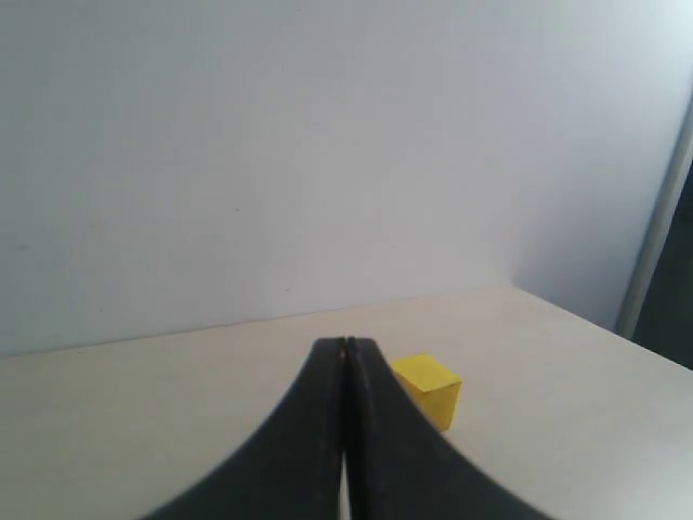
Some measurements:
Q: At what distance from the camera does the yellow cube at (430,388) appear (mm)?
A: 524
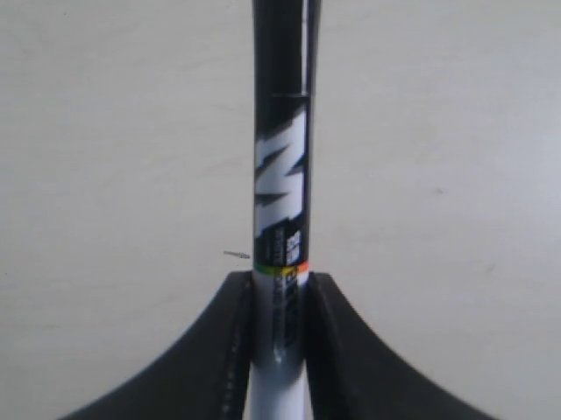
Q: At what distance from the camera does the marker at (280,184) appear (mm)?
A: 91
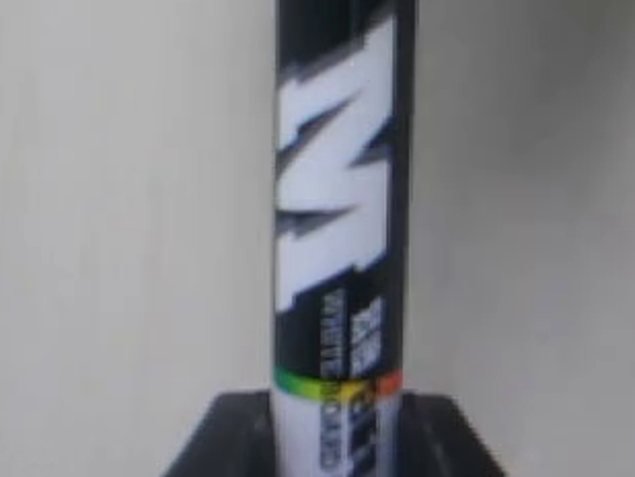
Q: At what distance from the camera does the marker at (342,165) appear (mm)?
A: 89
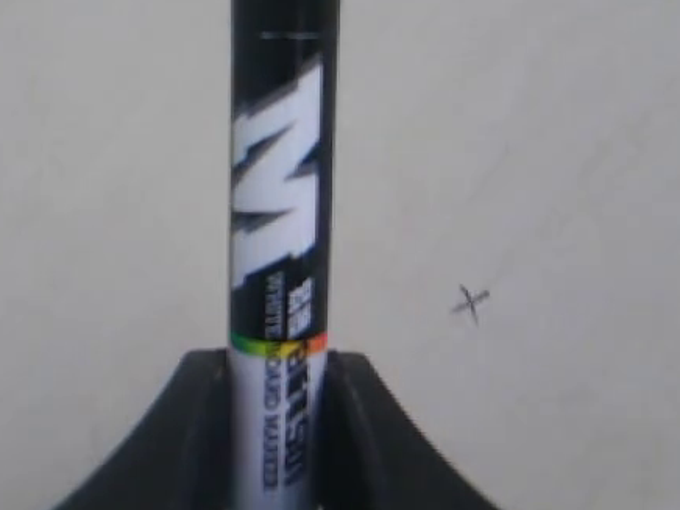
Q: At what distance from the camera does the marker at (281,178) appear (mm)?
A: 90
